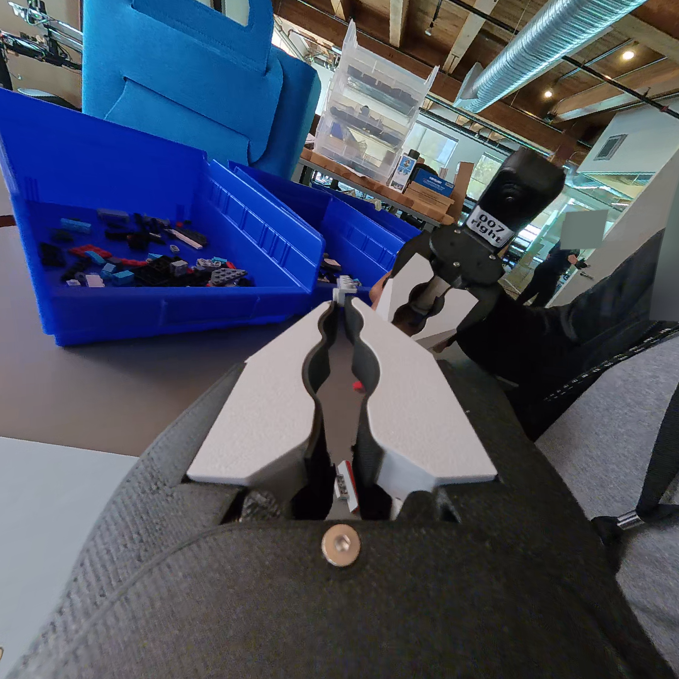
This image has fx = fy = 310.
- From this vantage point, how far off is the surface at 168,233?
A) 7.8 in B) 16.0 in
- B
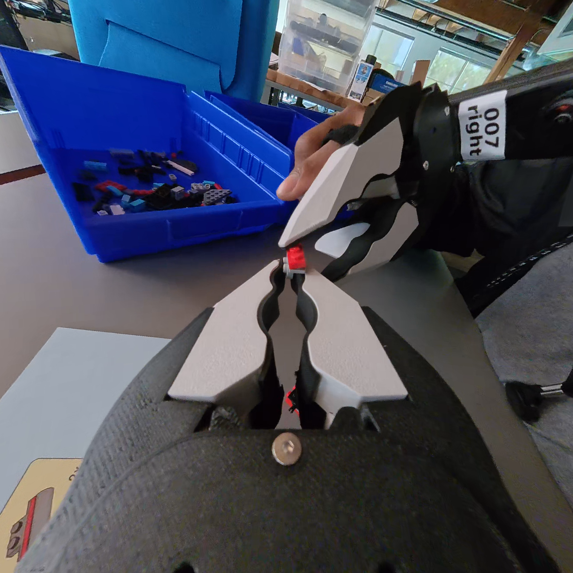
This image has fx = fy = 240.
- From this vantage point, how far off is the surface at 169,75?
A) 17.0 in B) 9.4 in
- A
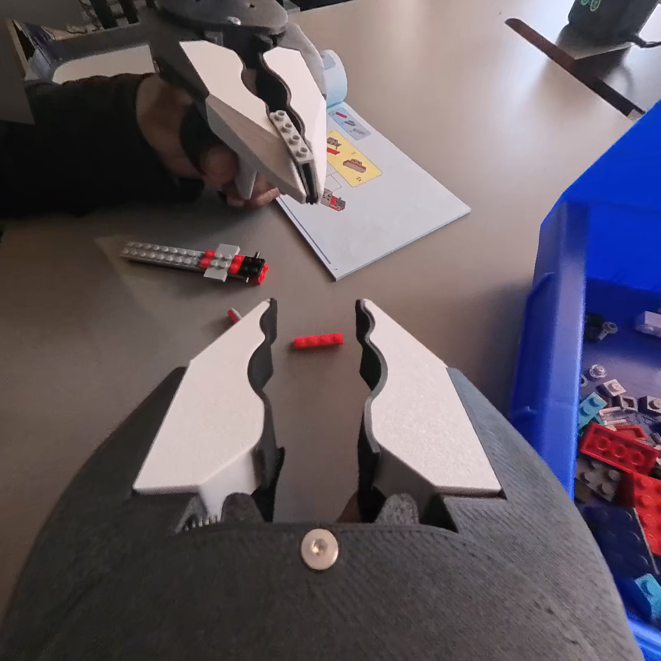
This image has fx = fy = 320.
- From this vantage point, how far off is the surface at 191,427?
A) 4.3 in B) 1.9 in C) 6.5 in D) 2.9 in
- D
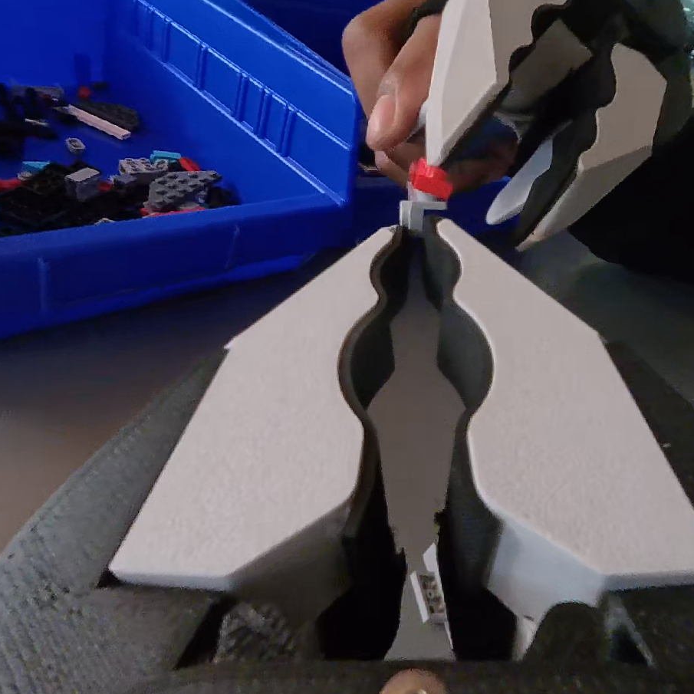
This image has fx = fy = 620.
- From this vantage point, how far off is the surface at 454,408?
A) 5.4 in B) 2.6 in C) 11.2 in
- C
